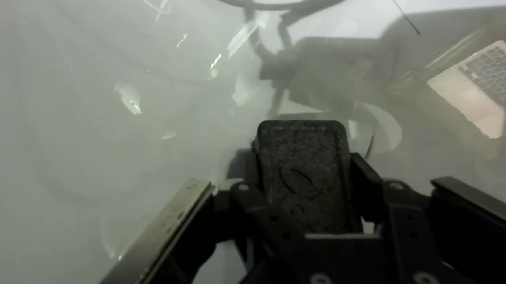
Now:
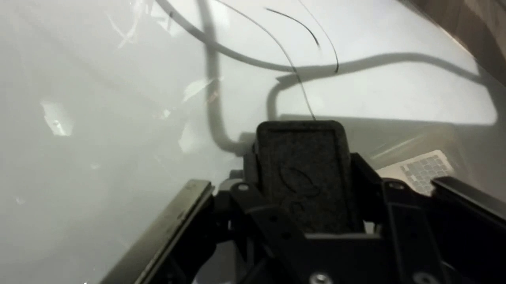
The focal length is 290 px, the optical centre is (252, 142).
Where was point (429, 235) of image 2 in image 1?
on the gripper
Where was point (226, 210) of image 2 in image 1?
on the gripper
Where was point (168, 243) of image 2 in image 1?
on the gripper
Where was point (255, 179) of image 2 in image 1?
on the gripper
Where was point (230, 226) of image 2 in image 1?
on the gripper
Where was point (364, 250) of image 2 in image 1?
on the gripper
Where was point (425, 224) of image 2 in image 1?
on the gripper
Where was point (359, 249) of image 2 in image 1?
on the gripper
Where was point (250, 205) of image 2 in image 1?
on the gripper
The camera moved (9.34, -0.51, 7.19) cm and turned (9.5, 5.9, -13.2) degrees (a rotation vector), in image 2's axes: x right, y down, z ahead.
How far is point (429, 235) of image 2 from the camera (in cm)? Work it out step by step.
In image 1: it moves with the camera, so can't triangulate
Depth by eye ≈ 8.9 cm
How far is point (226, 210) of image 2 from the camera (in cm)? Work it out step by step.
In image 1: it moves with the camera, so can't triangulate
Depth by eye ≈ 11.6 cm
